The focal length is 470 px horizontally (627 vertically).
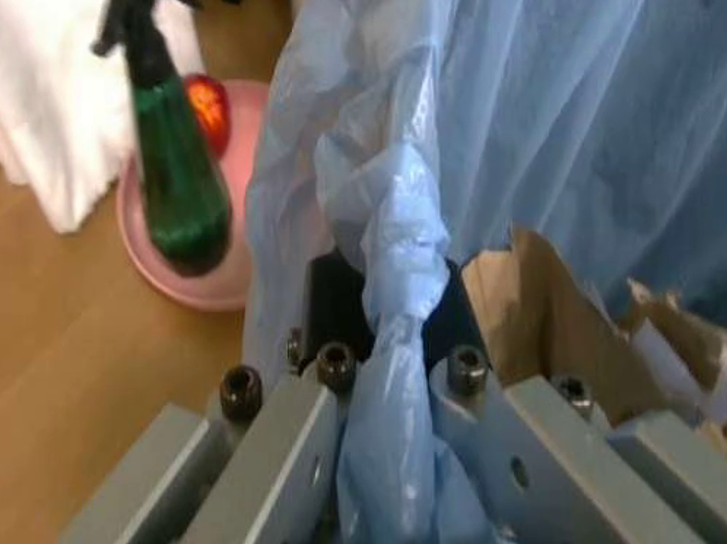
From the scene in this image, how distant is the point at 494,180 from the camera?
0.699 ft

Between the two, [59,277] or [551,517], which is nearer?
[551,517]

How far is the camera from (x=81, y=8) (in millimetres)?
375

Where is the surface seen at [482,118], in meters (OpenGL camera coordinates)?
(0.047, 0.046, -0.189)

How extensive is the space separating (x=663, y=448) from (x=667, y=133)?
173mm

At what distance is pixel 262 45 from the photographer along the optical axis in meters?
0.578

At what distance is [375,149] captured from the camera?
4.48 inches

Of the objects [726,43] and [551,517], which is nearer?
[551,517]

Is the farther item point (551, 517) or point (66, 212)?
point (66, 212)

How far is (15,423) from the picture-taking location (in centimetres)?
38.0

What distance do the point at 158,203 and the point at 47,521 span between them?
0.669ft

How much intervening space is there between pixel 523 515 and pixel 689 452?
0.084ft

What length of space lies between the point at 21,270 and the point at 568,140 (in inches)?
18.80

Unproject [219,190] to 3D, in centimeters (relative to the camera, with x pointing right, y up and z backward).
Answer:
(-13.0, 5.5, -41.7)

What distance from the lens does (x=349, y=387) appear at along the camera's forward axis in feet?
0.315

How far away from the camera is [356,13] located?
127 millimetres

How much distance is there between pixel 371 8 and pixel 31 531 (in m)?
0.398

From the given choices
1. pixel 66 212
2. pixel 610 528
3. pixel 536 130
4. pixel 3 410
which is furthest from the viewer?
pixel 66 212

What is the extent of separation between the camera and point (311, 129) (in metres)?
0.133

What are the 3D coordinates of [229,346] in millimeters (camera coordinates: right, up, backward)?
(-121, -51, -424)

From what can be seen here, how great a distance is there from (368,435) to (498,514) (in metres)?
0.026

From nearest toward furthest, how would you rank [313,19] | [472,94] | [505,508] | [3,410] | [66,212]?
[505,508] < [313,19] < [472,94] < [3,410] < [66,212]

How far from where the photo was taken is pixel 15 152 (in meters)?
0.373
